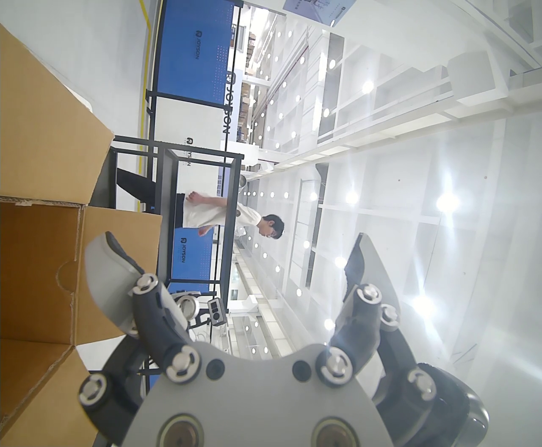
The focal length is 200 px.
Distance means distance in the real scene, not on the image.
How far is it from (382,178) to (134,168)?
174.22 inches

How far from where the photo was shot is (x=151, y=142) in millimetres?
839

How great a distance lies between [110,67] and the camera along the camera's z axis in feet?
5.377

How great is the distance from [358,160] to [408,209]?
146.3cm

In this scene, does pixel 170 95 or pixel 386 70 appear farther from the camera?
pixel 386 70

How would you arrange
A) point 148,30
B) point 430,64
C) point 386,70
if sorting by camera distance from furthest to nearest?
point 386,70 > point 430,64 > point 148,30

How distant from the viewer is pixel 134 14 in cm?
183.8

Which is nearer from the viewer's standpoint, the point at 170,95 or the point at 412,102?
the point at 170,95

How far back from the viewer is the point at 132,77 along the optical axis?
2.103 meters

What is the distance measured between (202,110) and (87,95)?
1629mm

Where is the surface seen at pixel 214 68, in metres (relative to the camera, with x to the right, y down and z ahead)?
(-0.611, -2.179, 2.699)

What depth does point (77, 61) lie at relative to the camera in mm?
1221

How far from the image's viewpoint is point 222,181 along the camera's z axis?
3059 millimetres

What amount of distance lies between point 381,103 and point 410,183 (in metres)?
1.618

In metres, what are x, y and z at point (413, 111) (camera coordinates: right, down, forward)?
(2.825, -2.118, 3.539)

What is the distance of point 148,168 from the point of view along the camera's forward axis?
2854 millimetres

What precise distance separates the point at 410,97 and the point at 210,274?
15.306 feet

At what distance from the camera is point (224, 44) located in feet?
8.702

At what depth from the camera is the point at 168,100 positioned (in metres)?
2.691

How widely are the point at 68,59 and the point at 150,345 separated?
6.282 feet

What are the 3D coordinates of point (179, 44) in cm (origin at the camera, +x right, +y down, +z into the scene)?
(-104.3, -240.8, 252.9)

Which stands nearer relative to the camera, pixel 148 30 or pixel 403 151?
pixel 148 30

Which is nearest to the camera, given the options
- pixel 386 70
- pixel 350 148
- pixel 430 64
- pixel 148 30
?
pixel 148 30
